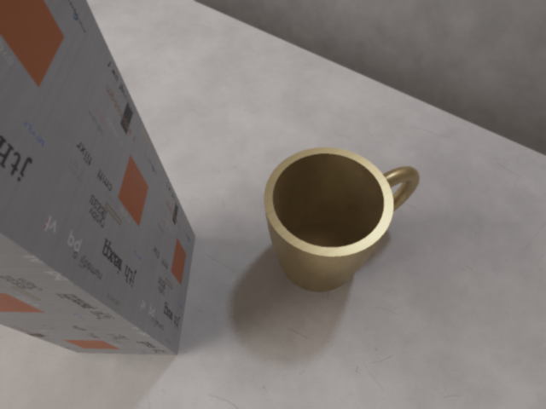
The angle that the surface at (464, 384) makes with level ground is 0°.
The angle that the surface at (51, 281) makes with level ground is 90°.
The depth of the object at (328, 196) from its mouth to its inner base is 7.8cm.
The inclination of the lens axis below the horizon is 59°.
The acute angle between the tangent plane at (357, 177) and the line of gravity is 2°.
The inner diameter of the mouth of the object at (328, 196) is 6.3cm.
